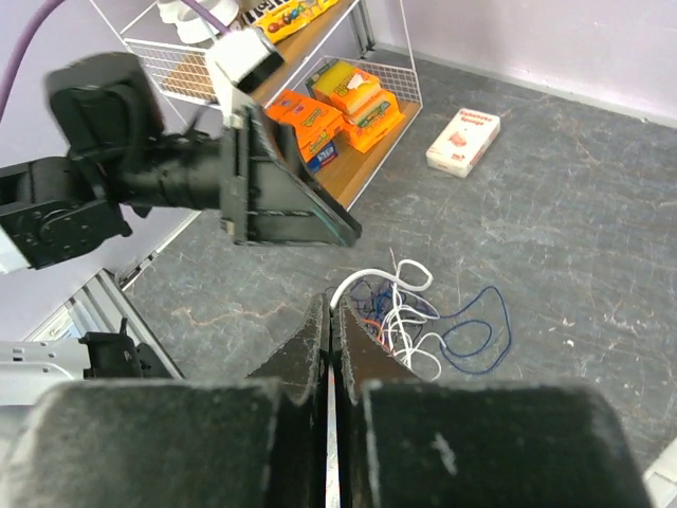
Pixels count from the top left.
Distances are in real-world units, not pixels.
The distance from point (296, 276) to point (164, 147) is 33.0 cm.
The depth of point (146, 110) is 28.8 cm.
Depth-wise, point (541, 357) exceeds point (90, 129) by 18.3 cm.
